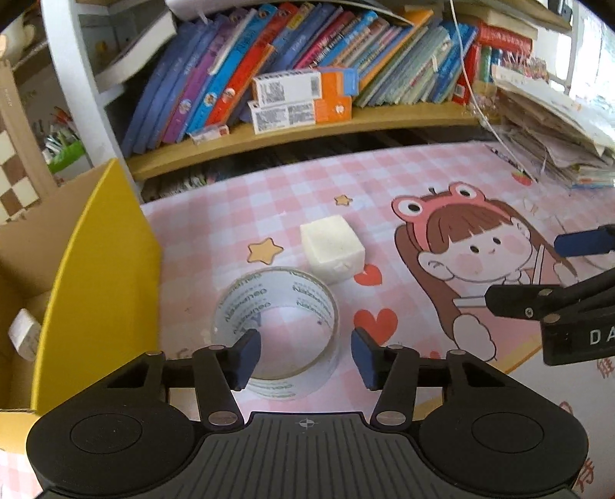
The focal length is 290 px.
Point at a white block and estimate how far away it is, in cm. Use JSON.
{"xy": [334, 250], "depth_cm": 22.7}
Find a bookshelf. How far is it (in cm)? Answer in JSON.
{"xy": [169, 158], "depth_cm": 35.4}
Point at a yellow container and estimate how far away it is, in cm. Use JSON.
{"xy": [80, 262], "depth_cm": 12.5}
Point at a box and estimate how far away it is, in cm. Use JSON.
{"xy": [295, 85], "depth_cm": 32.8}
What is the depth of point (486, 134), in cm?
44.8
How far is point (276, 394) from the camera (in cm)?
16.4
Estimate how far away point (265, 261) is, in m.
0.263
